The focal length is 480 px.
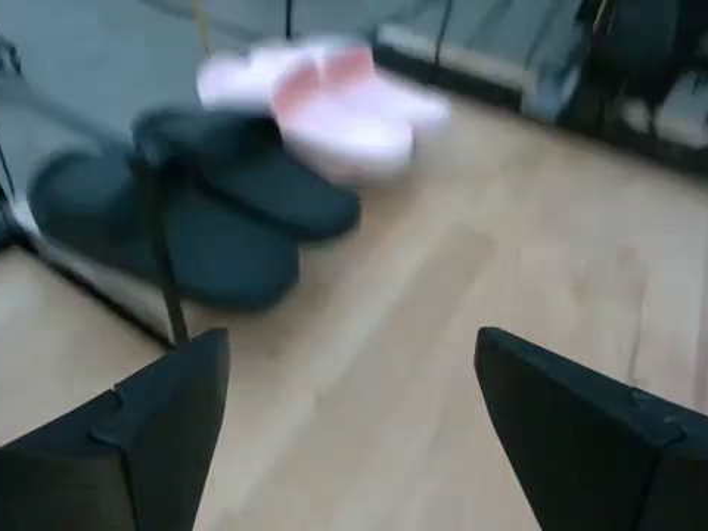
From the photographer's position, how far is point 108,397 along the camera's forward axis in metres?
0.068

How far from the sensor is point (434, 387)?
36.5cm

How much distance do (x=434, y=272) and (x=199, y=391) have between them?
38.6 centimetres

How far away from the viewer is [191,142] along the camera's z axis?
375 mm

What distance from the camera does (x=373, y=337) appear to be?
389 millimetres

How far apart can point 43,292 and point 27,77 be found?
2.521 m

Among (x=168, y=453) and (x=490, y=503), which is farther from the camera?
(x=490, y=503)

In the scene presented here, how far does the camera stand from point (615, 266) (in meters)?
0.503

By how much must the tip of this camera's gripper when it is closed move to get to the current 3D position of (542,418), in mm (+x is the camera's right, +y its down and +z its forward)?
(31, 6, -26)

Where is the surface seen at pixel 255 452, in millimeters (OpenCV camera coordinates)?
(-65, 122, 306)

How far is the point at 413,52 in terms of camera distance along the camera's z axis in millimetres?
804

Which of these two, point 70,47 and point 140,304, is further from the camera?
point 70,47

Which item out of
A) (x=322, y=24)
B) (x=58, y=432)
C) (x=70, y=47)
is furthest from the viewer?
(x=322, y=24)

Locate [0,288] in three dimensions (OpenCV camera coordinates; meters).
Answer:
(-0.290, 0.019, 0.366)

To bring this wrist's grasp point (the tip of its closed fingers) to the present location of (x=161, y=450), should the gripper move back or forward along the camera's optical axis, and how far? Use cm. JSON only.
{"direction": "back", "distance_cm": 4.2}

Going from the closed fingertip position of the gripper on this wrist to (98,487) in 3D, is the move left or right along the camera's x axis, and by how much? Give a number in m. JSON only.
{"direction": "left", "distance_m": 0.030}

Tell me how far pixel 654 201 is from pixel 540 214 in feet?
0.534

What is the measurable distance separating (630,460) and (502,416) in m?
0.033

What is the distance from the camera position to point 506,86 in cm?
74.9

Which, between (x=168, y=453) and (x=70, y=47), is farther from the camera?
(x=70, y=47)

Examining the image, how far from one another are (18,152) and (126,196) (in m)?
2.006

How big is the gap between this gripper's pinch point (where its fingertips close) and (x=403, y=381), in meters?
0.265

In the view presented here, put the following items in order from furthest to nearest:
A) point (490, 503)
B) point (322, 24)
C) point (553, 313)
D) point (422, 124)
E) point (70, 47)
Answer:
point (322, 24)
point (70, 47)
point (422, 124)
point (553, 313)
point (490, 503)

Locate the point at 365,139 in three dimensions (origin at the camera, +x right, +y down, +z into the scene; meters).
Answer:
(0.009, -0.121, 0.464)

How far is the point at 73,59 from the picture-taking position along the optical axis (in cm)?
242.8

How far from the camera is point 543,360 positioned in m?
0.089

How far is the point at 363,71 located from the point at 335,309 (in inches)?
12.29
